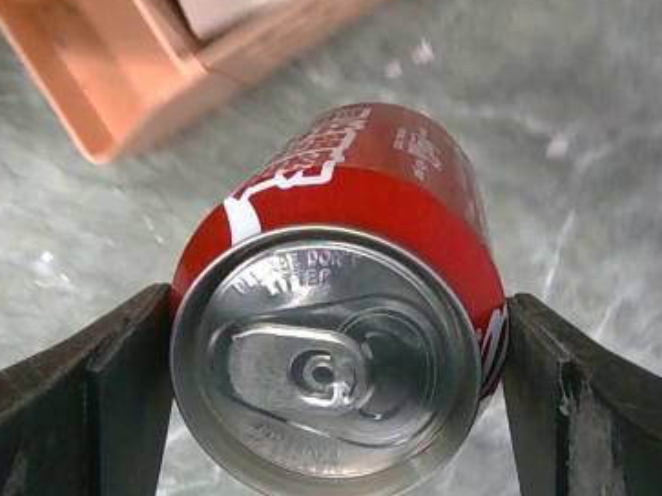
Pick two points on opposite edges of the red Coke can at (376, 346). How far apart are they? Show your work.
Actual size ≈ 5.9 cm
Opposite edges: (237, 191), (461, 441)
Apparent size = √((461 − 237)² + (441 − 191)²) = 336 px
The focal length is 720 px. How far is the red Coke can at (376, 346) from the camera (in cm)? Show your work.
Distance = focal length × actual size ÷ apparent size = 720 × 5.9 ÷ 336 = 12.6 cm
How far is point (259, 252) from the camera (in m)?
0.12
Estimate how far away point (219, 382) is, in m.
0.12
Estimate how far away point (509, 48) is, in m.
0.34
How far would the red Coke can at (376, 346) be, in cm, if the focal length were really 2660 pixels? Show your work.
Distance = focal length × actual size ÷ apparent size = 2660 × 5.9 ÷ 336 = 46.7 cm
